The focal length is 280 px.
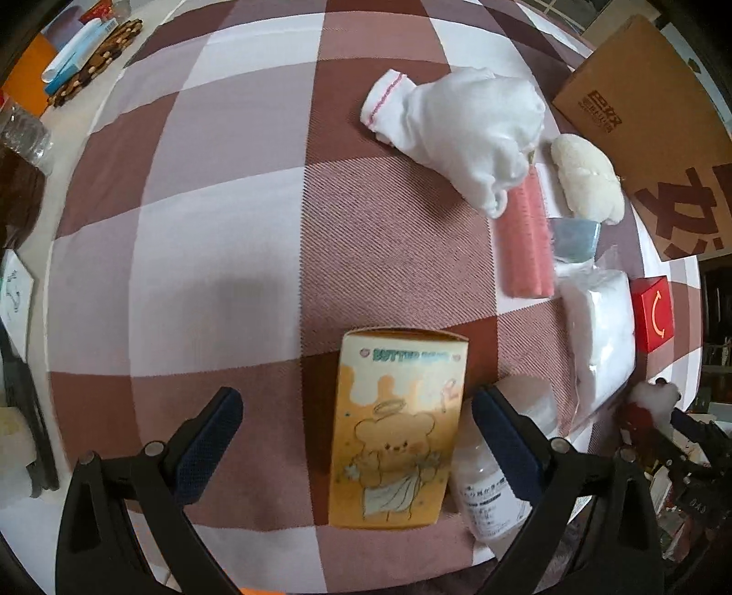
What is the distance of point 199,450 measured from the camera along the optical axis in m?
0.069

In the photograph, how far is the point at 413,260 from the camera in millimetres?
141

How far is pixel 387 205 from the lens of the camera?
0.142 m

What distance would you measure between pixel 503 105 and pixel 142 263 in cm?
20.1

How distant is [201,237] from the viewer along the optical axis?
13.1 centimetres

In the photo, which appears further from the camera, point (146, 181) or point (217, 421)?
point (146, 181)

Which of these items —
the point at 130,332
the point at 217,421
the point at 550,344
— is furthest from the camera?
the point at 550,344

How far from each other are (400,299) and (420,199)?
5.7cm

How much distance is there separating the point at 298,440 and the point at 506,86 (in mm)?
200

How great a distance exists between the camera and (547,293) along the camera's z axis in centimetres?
12.7

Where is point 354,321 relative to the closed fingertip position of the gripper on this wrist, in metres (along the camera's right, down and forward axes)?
(-0.002, -0.027, 0.005)

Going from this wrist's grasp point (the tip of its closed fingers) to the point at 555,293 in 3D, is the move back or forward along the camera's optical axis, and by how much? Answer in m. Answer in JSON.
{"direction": "forward", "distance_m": 0.020}

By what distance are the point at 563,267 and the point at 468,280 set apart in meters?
0.081

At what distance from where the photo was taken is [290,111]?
0.463ft

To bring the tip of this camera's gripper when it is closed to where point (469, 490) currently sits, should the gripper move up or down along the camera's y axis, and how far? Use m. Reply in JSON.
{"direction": "down", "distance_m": 0.047}

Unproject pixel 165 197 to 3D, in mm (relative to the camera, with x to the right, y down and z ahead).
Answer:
(-116, -65, 130)

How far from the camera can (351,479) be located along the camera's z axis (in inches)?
3.40

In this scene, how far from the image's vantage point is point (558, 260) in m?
0.151

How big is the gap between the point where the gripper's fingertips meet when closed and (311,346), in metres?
0.027

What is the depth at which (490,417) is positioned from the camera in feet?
0.294

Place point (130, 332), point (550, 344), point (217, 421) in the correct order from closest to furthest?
point (217, 421) < point (130, 332) < point (550, 344)

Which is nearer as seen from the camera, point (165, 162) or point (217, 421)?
point (217, 421)

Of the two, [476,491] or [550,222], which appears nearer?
[476,491]

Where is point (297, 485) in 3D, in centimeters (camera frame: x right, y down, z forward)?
(-3.3, 9.6, 12.7)

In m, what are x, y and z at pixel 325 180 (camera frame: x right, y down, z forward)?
(-0.018, -0.068, 0.140)

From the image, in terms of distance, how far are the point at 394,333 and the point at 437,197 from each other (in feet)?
0.309

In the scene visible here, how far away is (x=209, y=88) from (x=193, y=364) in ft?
0.626
